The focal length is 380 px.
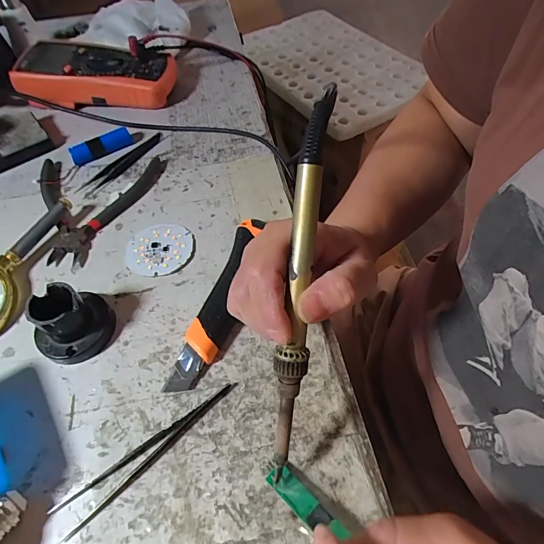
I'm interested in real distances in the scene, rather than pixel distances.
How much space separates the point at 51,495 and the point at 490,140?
35.7cm

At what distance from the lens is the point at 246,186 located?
38.7cm

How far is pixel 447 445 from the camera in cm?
30.0

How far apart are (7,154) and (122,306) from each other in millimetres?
248

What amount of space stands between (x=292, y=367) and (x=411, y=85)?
3.434 feet

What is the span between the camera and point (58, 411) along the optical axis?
269mm

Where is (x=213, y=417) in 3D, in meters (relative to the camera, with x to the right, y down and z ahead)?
(-0.040, 0.101, 0.261)

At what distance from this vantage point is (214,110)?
0.468 m

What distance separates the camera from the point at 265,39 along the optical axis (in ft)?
3.847

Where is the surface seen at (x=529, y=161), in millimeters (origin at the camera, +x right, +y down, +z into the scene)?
(138, -59, 201)

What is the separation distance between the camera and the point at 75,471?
0.246 m

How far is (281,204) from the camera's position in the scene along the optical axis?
0.369 metres

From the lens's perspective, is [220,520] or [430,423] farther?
[430,423]

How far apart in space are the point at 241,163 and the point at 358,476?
31.2cm

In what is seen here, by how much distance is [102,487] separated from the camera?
239 mm

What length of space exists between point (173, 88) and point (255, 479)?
443 mm

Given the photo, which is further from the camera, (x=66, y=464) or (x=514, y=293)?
(x=66, y=464)

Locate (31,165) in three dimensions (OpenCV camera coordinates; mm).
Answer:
(-270, -119, 422)

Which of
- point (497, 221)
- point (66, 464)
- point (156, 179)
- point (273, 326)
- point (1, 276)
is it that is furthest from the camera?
point (156, 179)

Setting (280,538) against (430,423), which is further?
(430,423)

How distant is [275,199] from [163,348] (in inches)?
7.04

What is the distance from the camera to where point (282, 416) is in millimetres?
214

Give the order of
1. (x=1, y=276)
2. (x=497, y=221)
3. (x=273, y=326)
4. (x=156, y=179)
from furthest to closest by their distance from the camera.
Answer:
(x=156, y=179) > (x=1, y=276) > (x=497, y=221) > (x=273, y=326)
